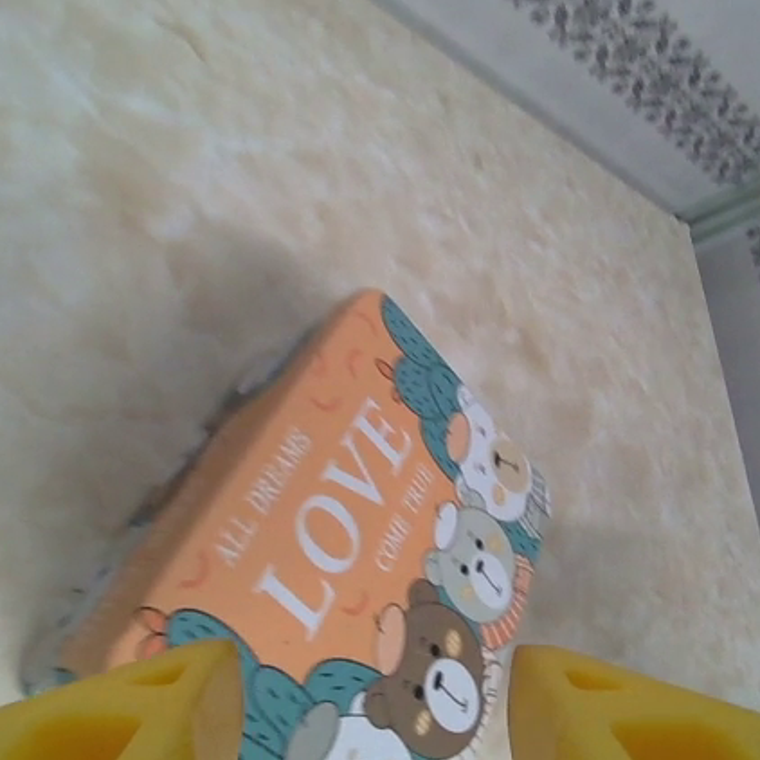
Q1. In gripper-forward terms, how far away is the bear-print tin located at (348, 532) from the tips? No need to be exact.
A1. 12cm

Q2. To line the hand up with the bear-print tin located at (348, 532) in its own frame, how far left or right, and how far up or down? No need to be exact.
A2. left by 1cm; down by 6cm

